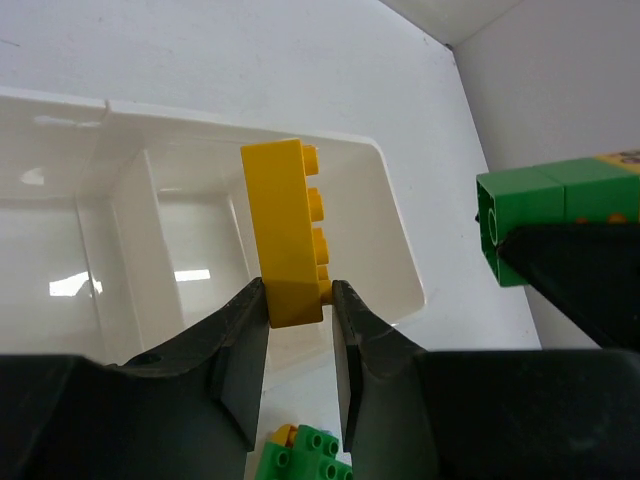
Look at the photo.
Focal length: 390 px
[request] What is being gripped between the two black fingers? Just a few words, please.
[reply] A yellow toy brick
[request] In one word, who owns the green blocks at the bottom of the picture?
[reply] Unknown
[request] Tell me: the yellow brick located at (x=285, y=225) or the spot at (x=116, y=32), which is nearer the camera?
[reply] The yellow brick located at (x=285, y=225).
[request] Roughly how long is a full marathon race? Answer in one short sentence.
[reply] A full marathon is about 42.2 kilometres long.
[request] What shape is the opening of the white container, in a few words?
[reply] Rectangular with rounded corners
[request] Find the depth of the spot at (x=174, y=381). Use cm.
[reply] 4.6 centimeters.
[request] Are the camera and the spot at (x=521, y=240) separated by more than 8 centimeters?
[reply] Yes.
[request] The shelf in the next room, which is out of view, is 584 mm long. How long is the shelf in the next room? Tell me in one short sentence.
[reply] The shelf in the next room is 584 mm long.
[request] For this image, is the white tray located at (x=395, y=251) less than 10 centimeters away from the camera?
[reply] No.
